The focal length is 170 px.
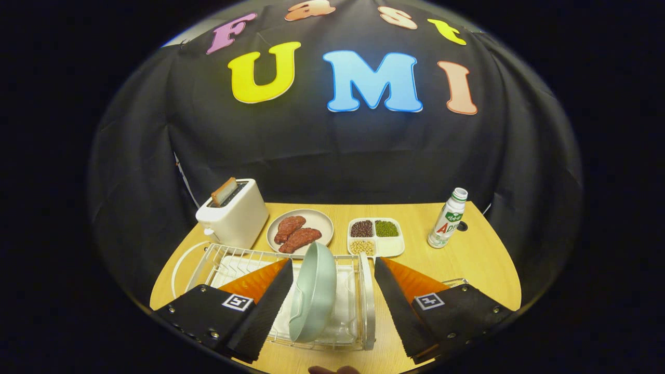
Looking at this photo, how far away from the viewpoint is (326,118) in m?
0.548

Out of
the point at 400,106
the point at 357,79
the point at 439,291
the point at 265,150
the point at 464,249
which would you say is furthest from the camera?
the point at 265,150

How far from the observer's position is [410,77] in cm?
43.4

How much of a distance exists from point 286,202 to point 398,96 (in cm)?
68.7

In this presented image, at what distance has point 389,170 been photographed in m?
0.652

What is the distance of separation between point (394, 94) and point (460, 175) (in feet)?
1.659

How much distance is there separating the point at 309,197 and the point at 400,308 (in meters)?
0.687

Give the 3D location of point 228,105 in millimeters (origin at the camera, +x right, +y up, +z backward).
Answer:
(-441, 410, -493)

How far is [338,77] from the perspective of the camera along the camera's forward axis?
0.456 m

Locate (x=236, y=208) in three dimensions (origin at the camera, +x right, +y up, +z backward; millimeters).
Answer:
(-256, -43, -375)

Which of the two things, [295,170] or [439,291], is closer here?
[439,291]

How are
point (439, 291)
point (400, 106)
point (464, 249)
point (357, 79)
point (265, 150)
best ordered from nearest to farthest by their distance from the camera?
point (439, 291) → point (464, 249) → point (357, 79) → point (400, 106) → point (265, 150)

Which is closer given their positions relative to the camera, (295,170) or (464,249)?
(464,249)

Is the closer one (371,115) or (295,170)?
(371,115)

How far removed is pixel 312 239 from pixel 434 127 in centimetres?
63.2

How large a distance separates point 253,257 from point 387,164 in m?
0.594

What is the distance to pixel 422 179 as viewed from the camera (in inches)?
26.22

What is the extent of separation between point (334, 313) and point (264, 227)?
0.383 m

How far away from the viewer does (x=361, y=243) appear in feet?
1.435

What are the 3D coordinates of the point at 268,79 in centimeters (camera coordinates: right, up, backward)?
(-25.4, 48.6, -45.0)

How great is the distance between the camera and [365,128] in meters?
0.566

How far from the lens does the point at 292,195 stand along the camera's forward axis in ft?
2.403

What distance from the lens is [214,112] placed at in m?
0.500
